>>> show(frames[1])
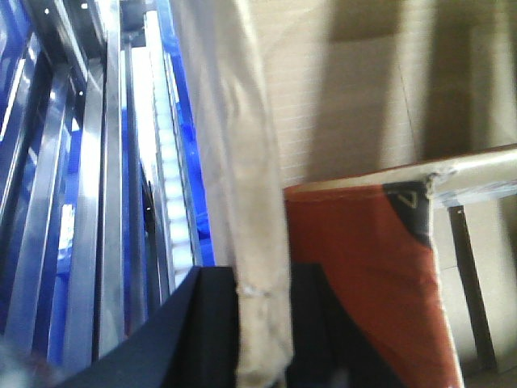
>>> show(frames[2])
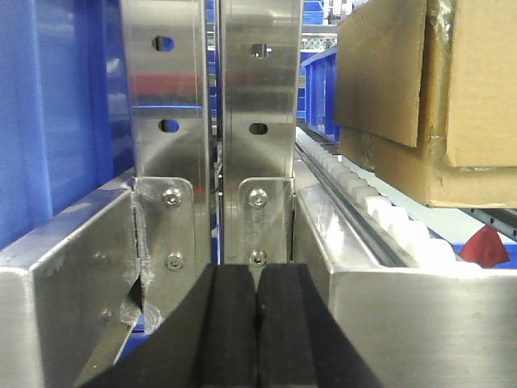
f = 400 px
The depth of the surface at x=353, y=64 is 48.0 cm.
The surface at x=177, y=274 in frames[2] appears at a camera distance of 27.1 cm.
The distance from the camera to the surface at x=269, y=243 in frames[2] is 26.5 cm.
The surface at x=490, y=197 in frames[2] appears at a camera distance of 34.4 cm.
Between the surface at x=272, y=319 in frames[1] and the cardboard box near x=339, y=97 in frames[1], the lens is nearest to the surface at x=272, y=319 in frames[1].
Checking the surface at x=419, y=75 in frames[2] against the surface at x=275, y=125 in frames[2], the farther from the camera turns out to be the surface at x=419, y=75 in frames[2].
